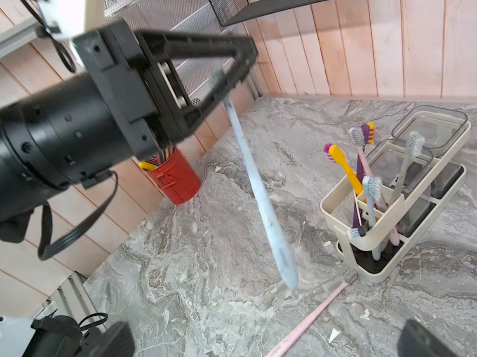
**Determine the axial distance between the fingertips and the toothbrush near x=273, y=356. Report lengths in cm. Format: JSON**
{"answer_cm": 17.8}

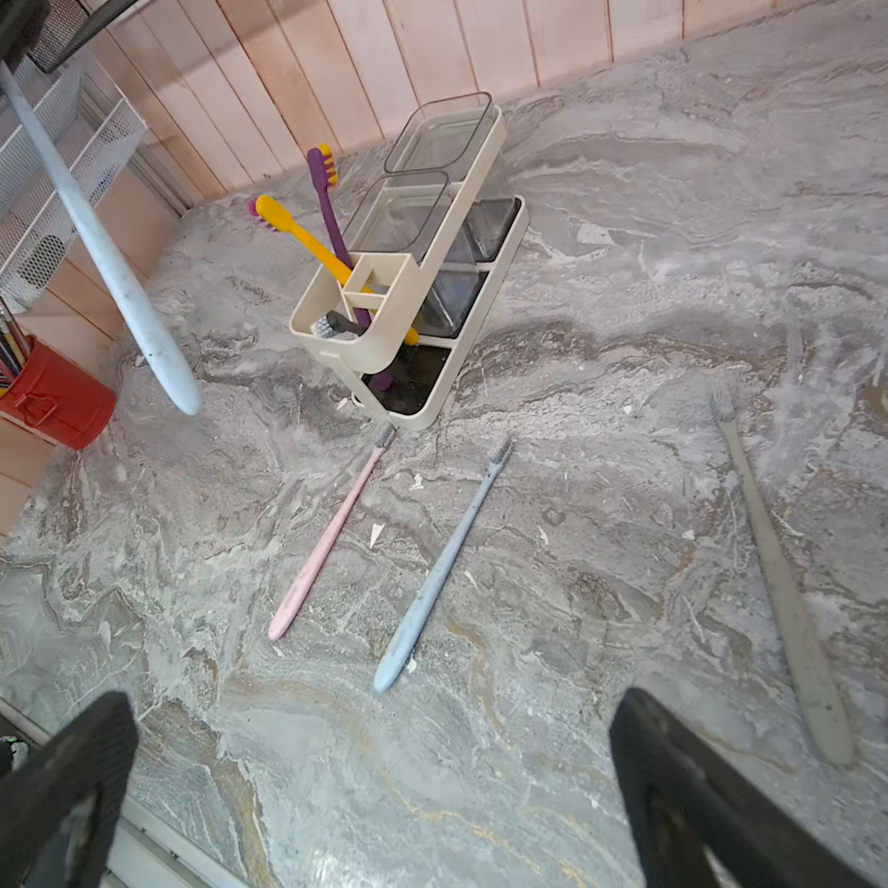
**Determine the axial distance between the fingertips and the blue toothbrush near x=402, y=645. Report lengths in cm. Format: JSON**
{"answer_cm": 18.1}

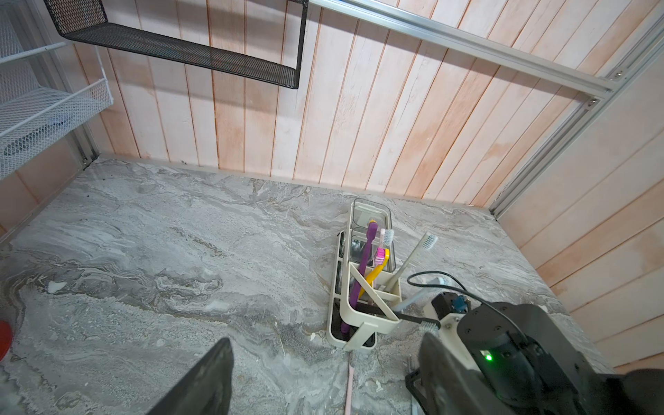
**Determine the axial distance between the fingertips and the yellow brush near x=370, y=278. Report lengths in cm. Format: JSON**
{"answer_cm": 18.7}

